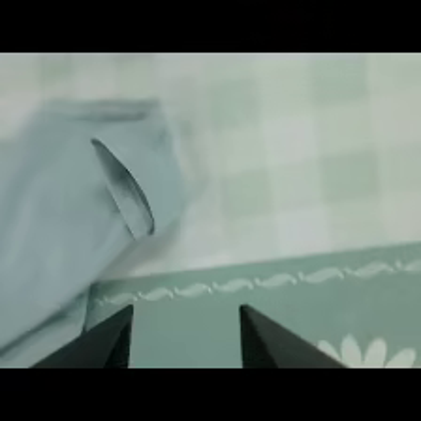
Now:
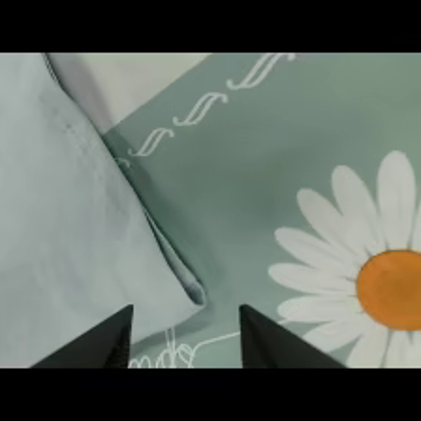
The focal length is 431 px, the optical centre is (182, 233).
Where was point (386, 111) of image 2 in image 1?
[389, 321]
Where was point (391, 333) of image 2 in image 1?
out of view
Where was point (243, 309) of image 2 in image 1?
on the gripper
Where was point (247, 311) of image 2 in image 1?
on the gripper
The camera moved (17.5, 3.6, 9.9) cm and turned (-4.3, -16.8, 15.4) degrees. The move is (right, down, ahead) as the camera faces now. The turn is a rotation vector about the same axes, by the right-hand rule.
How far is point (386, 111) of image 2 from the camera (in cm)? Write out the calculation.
Match in image 1: (389, 321)
Lens distortion: small
With the camera's turn undone = (389, 321) rotated by (4.3, 16.8, -15.4) degrees = (589, 214)
Disparity in x = 589 - 386 = 203 px
Pixels from centre = 589 - 182 = 407 px
Depth = (focal length · move right - pixels from centre · move ahead) / disparity = (431 · 17.5 - 407 · 9.9) / 203 = (7542.5 - 4029.3) / 203 = 3513.2 / 203 = 17.3 cm
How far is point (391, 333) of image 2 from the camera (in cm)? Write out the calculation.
Match in image 1: out of view, so can't triangulate
Depth by eye ≈ 19.8 cm
